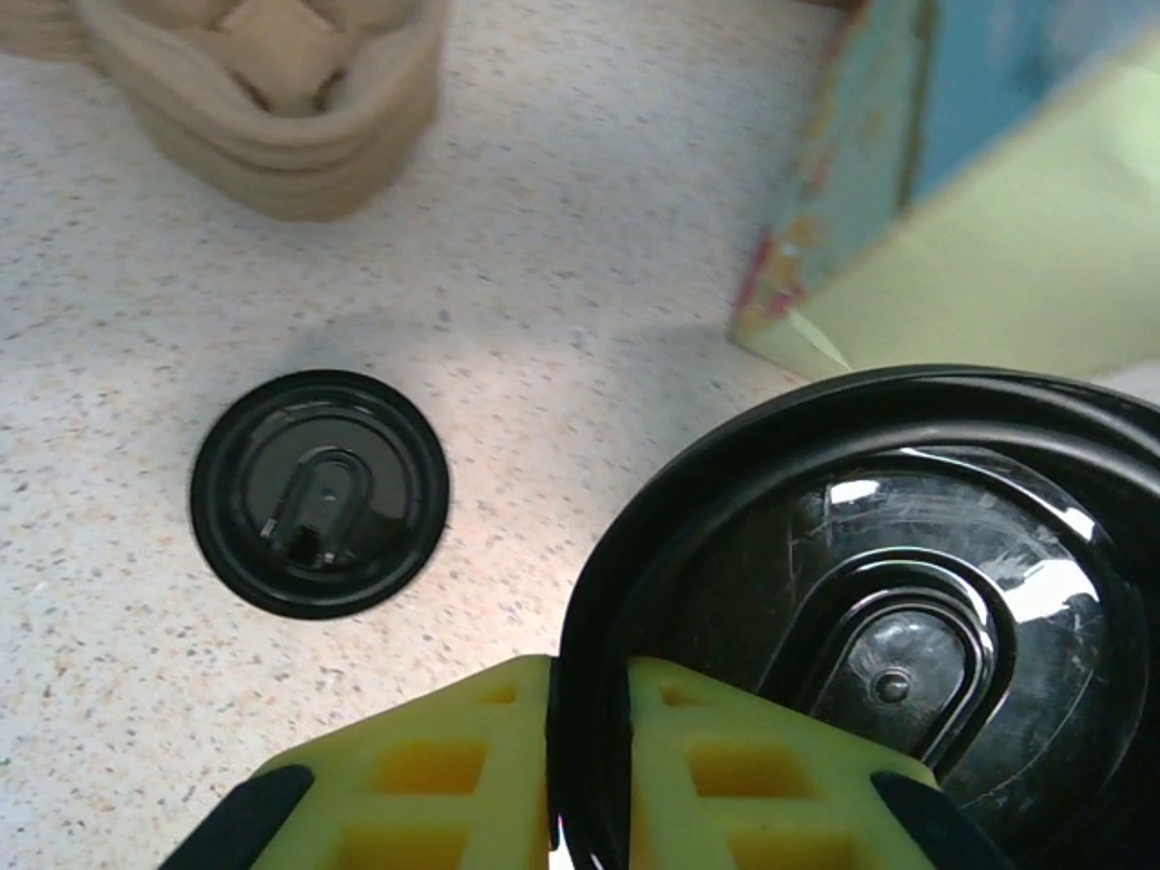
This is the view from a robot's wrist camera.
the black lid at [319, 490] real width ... 90 millimetres
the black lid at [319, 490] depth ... 268 millimetres
